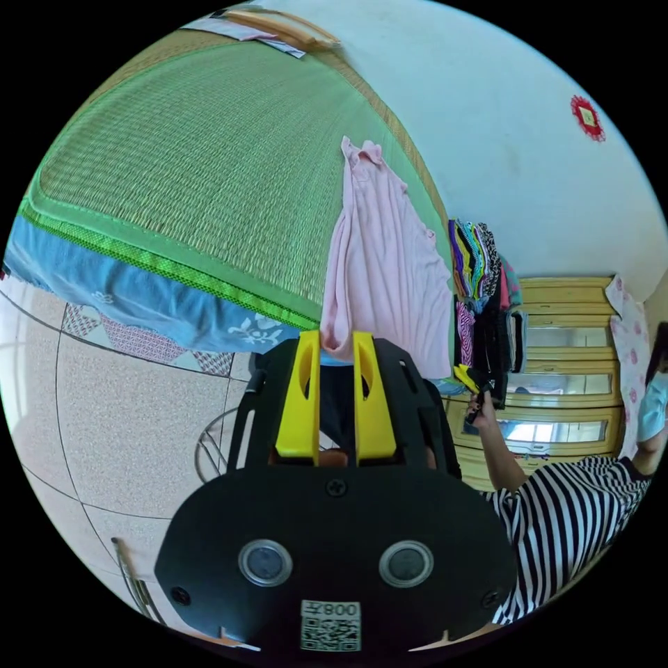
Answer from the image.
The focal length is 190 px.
The spot at 264,342 closer than 0.2 metres to the lens? Write 1 for yes and 0 for no.
0
Pick the nearer of the pink shirt and the spot at 211,297.
The spot at 211,297
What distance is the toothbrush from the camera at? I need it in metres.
Not in this picture
